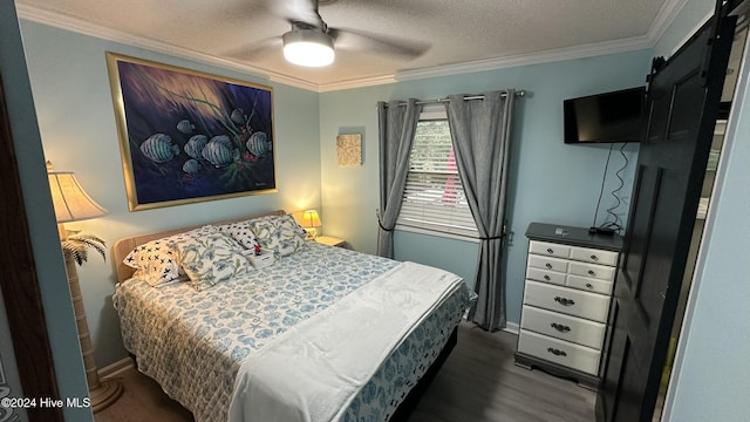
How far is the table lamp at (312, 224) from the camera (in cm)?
361.1
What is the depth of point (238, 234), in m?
2.678
